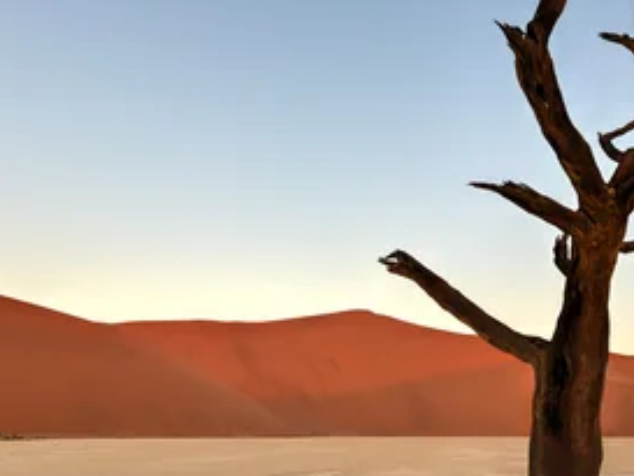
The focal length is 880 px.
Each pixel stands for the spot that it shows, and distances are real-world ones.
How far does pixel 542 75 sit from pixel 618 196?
1.06 meters

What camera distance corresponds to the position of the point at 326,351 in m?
77.8

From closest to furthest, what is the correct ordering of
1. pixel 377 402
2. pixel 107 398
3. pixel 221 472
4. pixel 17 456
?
pixel 221 472
pixel 17 456
pixel 107 398
pixel 377 402

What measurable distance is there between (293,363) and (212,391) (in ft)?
50.4

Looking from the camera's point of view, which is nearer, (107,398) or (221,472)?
(221,472)

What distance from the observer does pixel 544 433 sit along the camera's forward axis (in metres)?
6.60

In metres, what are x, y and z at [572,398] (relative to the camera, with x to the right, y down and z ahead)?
(1.90, 1.19, 6.45)

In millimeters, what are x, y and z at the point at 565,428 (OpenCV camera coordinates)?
(1852, 1413, 6487)

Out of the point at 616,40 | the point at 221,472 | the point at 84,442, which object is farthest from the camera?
the point at 84,442

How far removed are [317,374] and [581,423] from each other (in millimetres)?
66953

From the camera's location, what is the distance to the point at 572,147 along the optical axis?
6041 mm

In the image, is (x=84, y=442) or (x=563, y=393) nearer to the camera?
(x=563, y=393)

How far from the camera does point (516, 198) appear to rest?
242 inches

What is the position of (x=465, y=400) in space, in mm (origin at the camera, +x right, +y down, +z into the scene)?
(11369, 12304, 66793)

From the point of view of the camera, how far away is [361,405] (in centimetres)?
6645

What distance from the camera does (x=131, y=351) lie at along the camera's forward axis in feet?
206

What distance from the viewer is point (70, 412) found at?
49540 mm

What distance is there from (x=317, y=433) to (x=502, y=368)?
2039cm

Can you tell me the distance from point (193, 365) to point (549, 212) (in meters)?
67.0

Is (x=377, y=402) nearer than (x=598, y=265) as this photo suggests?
No

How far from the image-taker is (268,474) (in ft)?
60.2

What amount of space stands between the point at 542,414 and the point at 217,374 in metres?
68.8

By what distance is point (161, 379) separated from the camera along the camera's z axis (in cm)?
5912
